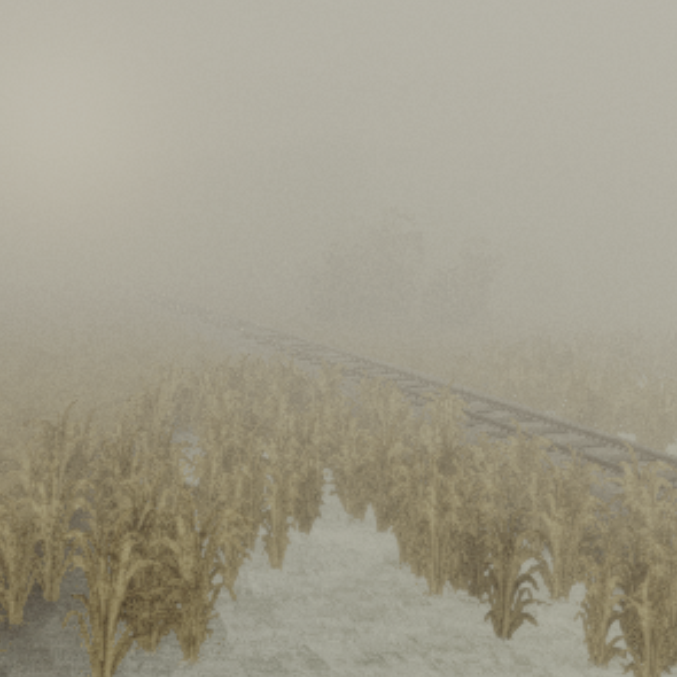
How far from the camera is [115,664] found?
852cm

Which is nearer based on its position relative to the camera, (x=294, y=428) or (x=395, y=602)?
(x=395, y=602)

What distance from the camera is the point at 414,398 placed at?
21903 millimetres

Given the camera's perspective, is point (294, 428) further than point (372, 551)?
Yes

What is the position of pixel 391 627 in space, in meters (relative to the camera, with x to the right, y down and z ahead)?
(0.68, 3.81, 10.44)

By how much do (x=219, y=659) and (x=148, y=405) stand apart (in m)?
8.08

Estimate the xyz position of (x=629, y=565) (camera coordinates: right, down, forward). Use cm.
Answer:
(367, 282, 992)

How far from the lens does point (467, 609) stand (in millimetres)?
11126

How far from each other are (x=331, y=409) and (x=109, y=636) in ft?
28.7

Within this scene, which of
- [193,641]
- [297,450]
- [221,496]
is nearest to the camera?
[193,641]

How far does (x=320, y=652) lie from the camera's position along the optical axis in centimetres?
969

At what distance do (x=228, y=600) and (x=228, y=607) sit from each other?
196 mm

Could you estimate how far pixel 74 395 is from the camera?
22.1 meters

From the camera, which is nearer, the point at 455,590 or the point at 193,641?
the point at 193,641

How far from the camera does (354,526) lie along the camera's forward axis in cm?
1393

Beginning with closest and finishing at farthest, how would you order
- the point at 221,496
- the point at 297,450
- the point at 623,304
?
1. the point at 221,496
2. the point at 297,450
3. the point at 623,304

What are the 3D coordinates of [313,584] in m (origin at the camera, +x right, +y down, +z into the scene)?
(-0.41, 3.61, 11.52)

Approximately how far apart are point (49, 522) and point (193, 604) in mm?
2545

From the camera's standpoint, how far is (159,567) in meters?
9.15
